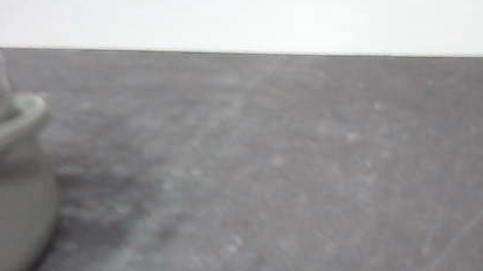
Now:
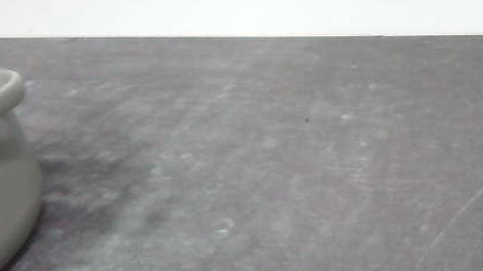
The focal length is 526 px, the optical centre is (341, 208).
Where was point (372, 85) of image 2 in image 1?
[377, 105]
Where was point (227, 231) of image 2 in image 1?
[235, 249]
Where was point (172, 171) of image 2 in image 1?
[182, 187]
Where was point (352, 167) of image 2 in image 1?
[357, 187]
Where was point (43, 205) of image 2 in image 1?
[58, 219]
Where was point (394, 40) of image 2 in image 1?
[400, 60]
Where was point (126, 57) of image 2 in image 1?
[138, 71]
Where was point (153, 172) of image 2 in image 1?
[164, 188]
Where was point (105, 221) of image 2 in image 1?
[118, 236]
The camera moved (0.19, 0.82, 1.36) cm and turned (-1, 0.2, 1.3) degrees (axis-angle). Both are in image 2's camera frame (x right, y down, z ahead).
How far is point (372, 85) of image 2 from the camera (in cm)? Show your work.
Same point in image 1: (377, 105)
Lens distortion: small
Corrected for the turn = (377, 105) rotated by (1, -0.2, -1.3) degrees = (373, 95)
Shift in y = 95 − 85 = 10 px
Pixels from centre = 95 − 208 = -113 px
Depth = (focal length × move down − pixels from centre × move ahead) / shift = (526 × 0.82 − (-113) × 1.36) / 10 = (431.32 − (-153.68)) / 10 = 585 / 10 = 58.5 cm
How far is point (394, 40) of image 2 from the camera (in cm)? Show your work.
Same point in image 1: (400, 60)
Lens distortion: small
Corrected for the turn = (400, 60) rotated by (1, -0.2, -1.3) degrees = (395, 49)
Shift in y = 49 − 40 = 9 px, too small to triangulate
Estimated depth ≈ 71.9 cm
